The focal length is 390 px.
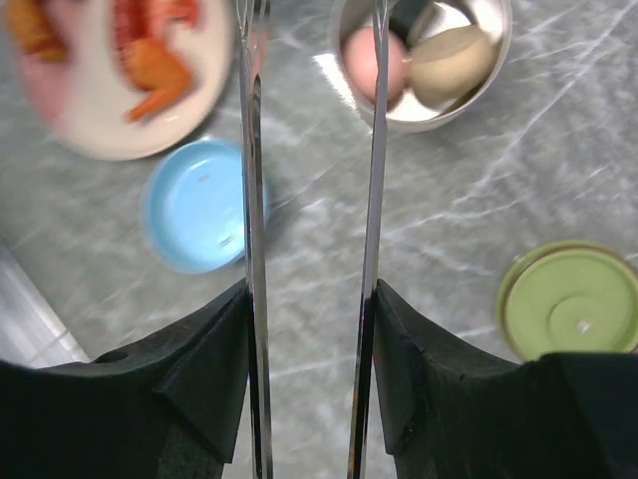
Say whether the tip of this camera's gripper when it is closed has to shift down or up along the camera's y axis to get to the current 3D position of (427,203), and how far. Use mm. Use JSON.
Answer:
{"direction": "up", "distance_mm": 48}

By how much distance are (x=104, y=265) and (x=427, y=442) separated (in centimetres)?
40.4

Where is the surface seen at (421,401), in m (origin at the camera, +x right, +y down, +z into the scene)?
(0.016, 0.027, 0.065)

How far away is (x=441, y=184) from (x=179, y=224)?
0.765 ft

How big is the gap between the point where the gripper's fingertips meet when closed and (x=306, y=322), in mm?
224

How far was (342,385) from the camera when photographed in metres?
0.367

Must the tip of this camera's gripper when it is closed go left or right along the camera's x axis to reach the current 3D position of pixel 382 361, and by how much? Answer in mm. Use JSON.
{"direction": "right", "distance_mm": 21}

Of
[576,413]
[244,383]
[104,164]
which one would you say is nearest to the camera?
[576,413]

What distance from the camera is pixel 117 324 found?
1.304 ft

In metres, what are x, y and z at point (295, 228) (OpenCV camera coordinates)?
(-0.028, -0.008, 0.354)

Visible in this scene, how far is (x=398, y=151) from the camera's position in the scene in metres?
0.331

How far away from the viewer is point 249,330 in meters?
0.131

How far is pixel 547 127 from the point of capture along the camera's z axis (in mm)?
310

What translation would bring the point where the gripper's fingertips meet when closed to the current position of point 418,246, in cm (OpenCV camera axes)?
(8.5, -1.0, 19.0)

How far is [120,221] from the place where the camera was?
1.250 feet

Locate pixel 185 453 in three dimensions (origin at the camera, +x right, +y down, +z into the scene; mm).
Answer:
(-28, 43, 77)

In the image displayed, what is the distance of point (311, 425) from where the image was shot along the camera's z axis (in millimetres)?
378

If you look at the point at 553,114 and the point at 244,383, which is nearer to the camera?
the point at 244,383

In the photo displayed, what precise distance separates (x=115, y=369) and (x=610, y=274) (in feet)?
1.170

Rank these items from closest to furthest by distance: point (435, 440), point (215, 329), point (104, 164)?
point (435, 440)
point (215, 329)
point (104, 164)

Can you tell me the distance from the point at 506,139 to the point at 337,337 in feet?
0.735

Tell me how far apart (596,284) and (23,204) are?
53.7 centimetres

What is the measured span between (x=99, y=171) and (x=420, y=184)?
304mm

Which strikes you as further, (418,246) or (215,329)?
(418,246)

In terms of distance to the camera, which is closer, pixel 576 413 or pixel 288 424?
pixel 576 413

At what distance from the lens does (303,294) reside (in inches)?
14.22

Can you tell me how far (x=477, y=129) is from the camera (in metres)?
0.319
